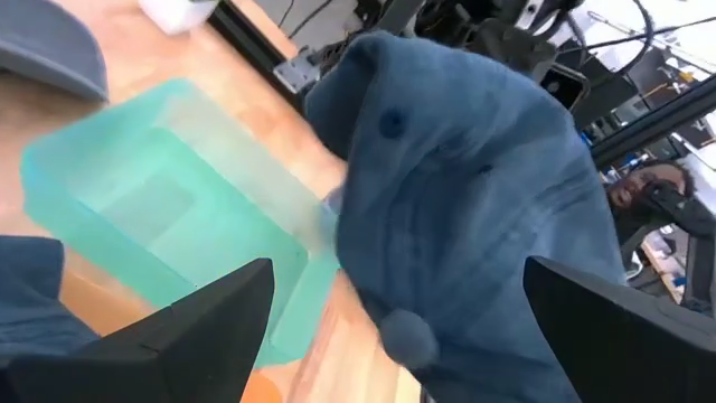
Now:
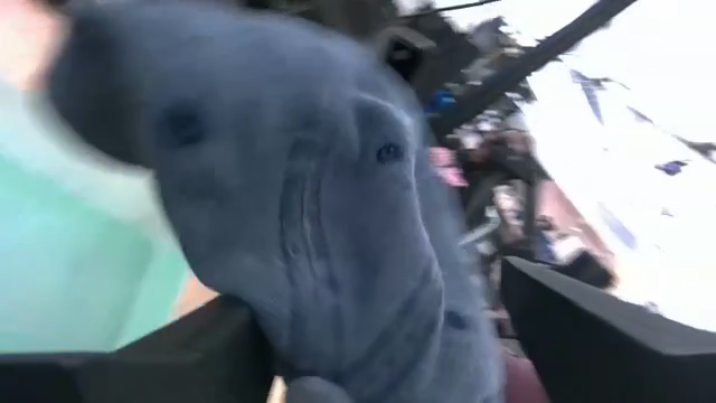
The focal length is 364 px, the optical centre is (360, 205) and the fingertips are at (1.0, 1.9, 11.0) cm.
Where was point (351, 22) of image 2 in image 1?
[508, 57]
